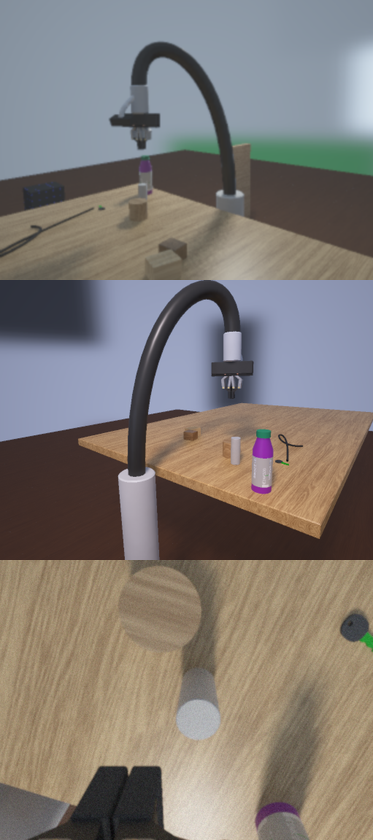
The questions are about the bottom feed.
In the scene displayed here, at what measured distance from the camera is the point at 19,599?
25.3 cm

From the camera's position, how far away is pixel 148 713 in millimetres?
280

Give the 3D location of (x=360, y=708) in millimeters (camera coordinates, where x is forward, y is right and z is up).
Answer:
(272, 147, -7)

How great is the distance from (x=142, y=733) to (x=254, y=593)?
0.480ft

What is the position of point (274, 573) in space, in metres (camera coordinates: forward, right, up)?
(0.240, 0.064, 0.092)

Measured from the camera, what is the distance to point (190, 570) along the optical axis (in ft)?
0.79

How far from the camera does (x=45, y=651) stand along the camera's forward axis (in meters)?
0.27

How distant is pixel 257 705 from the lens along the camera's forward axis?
10.78 inches

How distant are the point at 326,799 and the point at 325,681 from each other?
0.12 m

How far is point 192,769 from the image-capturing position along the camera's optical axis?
0.973 ft

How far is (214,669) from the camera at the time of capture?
26.5 centimetres

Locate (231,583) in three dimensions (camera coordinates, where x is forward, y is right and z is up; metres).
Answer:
(0.244, 0.033, 0.085)

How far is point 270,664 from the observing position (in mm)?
262

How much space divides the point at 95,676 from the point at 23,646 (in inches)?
2.32

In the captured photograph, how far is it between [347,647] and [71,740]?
0.798 ft

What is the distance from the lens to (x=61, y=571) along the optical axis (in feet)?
0.81
